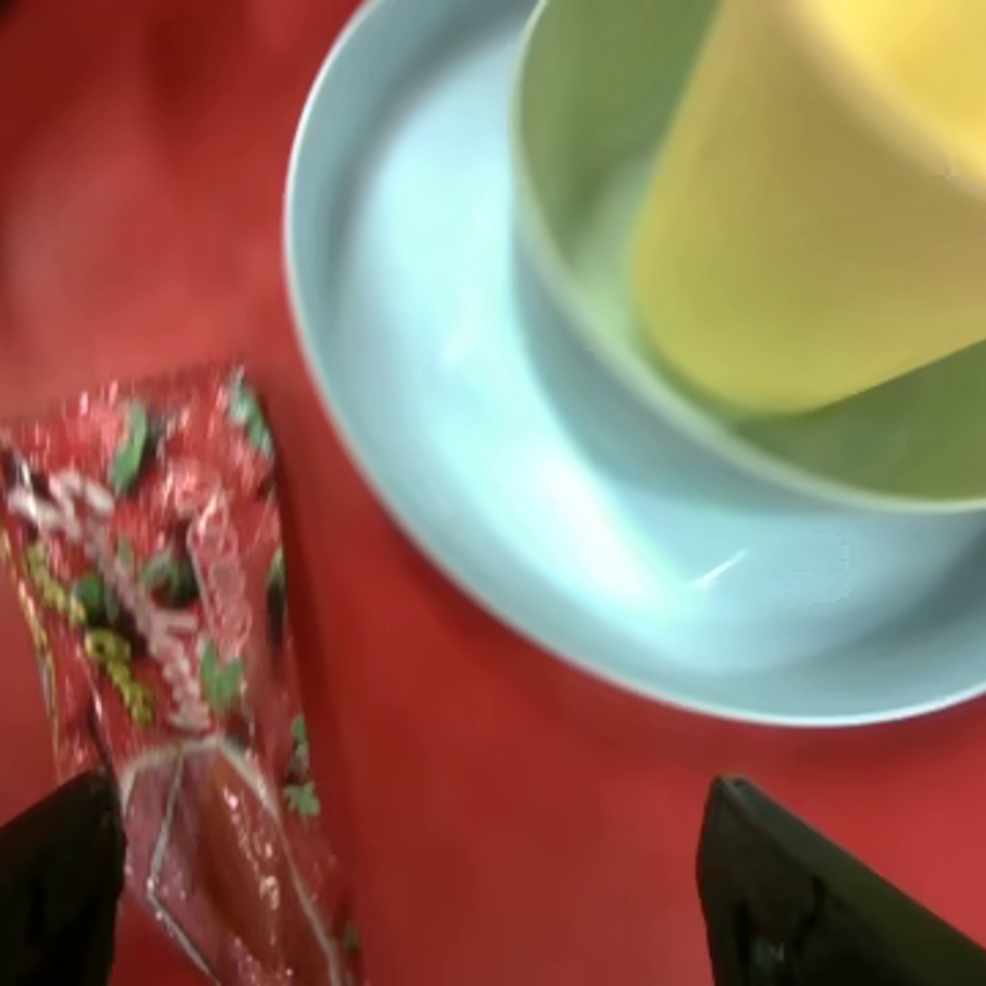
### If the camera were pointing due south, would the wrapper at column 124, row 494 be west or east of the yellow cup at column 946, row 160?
East.

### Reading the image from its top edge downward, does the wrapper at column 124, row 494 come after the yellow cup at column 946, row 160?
Yes.

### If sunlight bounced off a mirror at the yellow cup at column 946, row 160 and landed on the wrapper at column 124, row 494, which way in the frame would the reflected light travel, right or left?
Left.

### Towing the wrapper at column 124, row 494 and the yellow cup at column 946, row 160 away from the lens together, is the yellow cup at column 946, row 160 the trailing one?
Yes.

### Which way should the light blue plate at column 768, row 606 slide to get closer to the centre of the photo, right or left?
Left.

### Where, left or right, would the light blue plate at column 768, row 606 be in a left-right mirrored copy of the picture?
Left.

